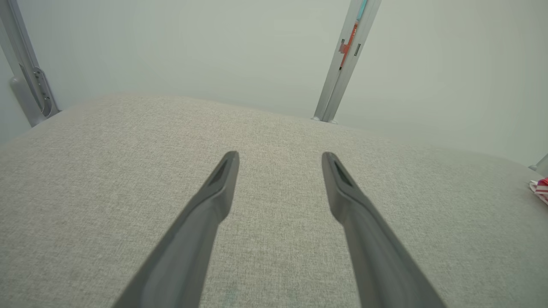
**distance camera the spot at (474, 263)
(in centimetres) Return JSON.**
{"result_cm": 21.5}

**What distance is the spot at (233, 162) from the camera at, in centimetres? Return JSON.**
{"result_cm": 9.6}

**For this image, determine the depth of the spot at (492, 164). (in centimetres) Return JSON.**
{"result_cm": 44.6}

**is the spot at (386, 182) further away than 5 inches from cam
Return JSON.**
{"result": true}

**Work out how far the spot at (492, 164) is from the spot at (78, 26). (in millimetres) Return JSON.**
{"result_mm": 1184}

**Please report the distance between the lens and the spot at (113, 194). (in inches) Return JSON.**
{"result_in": 8.0}

